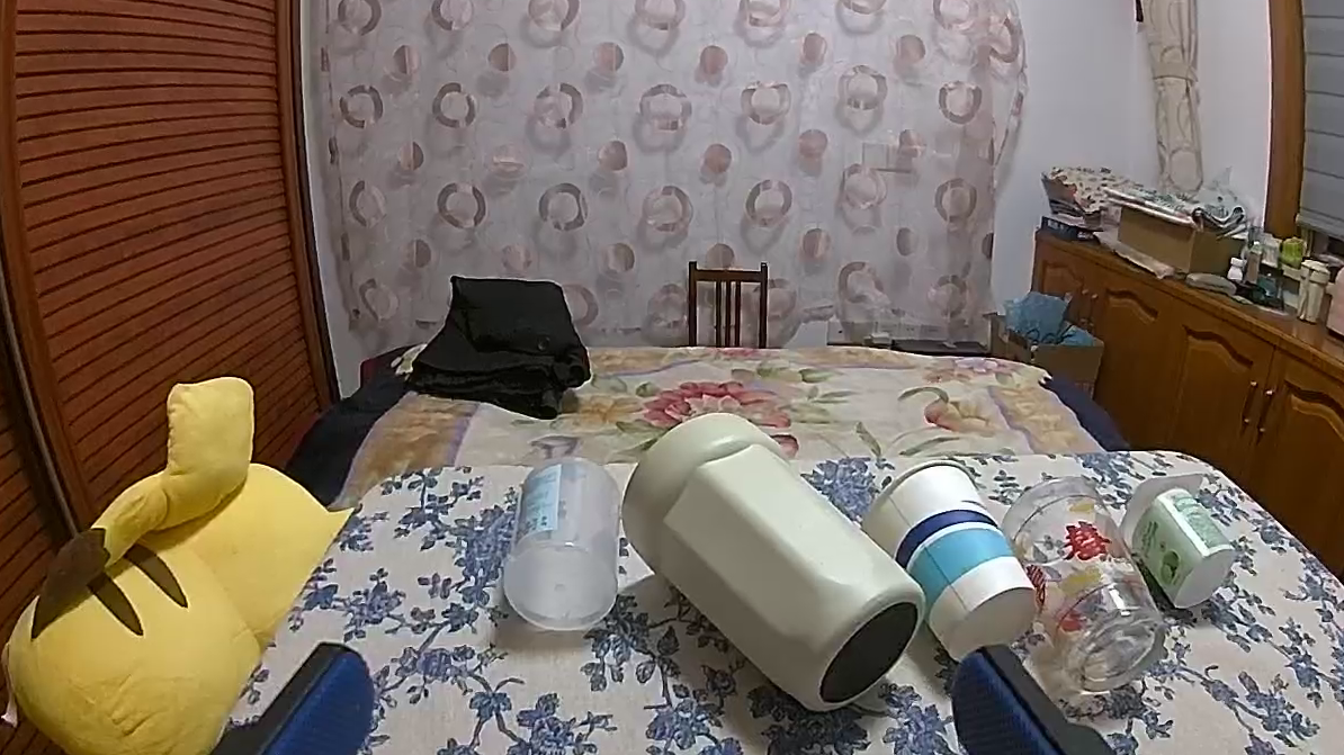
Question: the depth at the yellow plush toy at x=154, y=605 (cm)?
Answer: 46.5 cm

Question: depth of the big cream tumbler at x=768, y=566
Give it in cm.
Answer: 27.2 cm

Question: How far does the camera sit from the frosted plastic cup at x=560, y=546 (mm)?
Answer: 314 mm

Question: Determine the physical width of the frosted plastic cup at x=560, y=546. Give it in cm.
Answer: 5.1 cm

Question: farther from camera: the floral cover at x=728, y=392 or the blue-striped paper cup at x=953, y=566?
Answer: The floral cover

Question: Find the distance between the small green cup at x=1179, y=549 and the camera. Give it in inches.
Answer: 12.1 in

